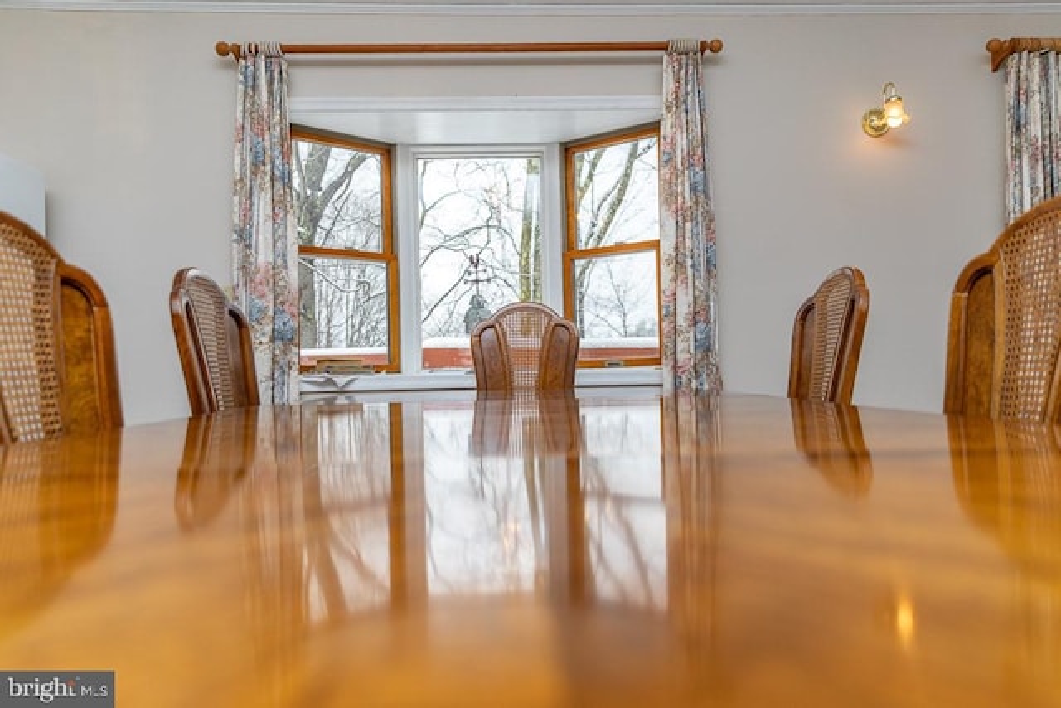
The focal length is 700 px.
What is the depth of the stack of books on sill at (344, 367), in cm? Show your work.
Edge pixels: (314, 366), (375, 367)
Real span ≈ 31.6 cm
Apparent span = sqrt((375 - 314)^2 + (367 - 366)^2) = 61 px
Depth = focal length * real span / apparent span = 700 * 31.6 / 61 = 362.6 cm
